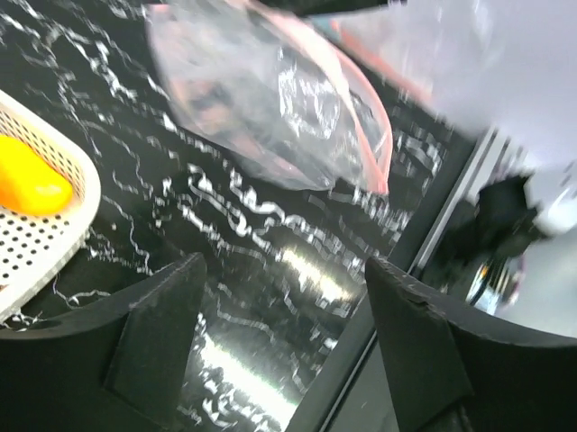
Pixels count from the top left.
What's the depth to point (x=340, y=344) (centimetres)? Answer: 42.3 cm
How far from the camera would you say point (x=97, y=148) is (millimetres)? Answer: 443 mm
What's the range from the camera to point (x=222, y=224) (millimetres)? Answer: 446 mm
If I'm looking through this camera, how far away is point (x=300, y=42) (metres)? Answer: 0.205 m
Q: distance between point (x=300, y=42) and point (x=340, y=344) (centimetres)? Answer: 34.0 cm
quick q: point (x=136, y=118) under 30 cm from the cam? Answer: No
